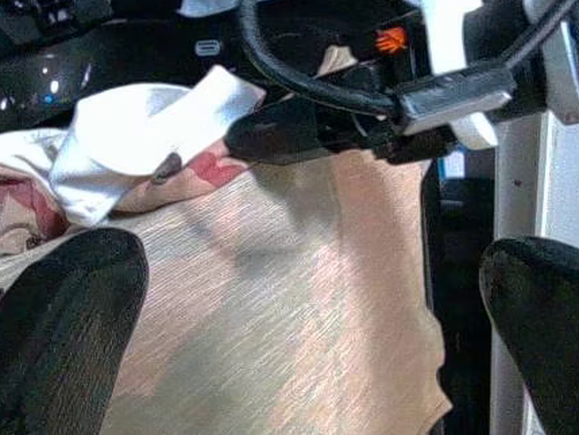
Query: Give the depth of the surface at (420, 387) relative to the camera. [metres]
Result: around 0.47 metres
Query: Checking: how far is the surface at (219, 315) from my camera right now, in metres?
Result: around 0.26 metres
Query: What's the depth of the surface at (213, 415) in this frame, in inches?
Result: around 11 inches
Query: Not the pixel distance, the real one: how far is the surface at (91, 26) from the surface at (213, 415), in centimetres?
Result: around 52 centimetres
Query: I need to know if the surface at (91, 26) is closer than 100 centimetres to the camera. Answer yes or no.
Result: yes
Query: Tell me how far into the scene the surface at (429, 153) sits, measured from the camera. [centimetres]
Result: around 22 centimetres
